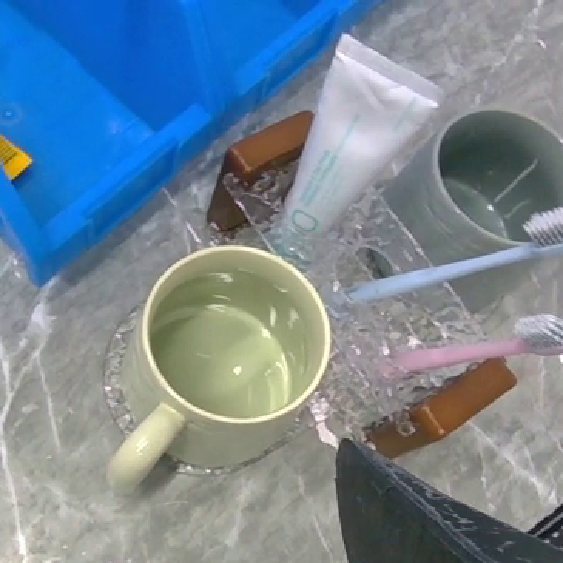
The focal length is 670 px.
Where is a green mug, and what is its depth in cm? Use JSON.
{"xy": [225, 363], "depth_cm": 40.1}
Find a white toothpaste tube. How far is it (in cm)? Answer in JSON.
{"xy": [380, 101], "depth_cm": 28.5}
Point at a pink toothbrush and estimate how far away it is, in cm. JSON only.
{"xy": [552, 335], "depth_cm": 23.0}
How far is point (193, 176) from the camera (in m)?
0.44
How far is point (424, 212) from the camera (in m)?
0.38
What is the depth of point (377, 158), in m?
0.31
